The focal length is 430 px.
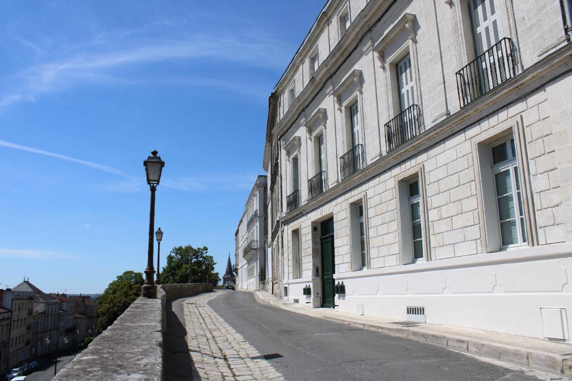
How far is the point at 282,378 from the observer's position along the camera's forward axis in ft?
16.7

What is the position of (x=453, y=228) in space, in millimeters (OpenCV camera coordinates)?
(3575, 800, 9227)

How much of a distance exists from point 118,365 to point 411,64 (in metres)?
10.9

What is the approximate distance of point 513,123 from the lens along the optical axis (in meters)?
7.68

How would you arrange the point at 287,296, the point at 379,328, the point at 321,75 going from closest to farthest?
the point at 379,328 → the point at 321,75 → the point at 287,296

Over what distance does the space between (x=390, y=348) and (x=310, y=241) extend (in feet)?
36.1

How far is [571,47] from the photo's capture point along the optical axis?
257 inches

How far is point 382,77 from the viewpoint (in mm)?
12859

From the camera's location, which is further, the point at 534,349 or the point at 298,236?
the point at 298,236

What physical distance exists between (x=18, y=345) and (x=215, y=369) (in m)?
86.7

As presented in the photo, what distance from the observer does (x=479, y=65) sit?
29.7 ft

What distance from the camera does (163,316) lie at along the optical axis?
337 inches

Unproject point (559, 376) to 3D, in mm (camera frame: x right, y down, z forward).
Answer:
(3074, 2091, 4871)

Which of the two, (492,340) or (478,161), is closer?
(492,340)

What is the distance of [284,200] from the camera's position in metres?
23.0

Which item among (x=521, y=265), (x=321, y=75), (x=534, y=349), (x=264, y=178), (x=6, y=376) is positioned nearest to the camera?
(x=534, y=349)

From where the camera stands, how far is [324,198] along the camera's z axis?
16.8m

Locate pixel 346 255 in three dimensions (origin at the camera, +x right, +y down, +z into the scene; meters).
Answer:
(2.07, 2.21, 14.66)

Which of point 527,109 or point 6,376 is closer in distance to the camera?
point 527,109

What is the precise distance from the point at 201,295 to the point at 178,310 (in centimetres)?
1432

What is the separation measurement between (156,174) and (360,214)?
23.0ft

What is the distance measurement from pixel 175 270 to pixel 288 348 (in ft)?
250

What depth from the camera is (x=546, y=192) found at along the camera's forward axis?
7.00m
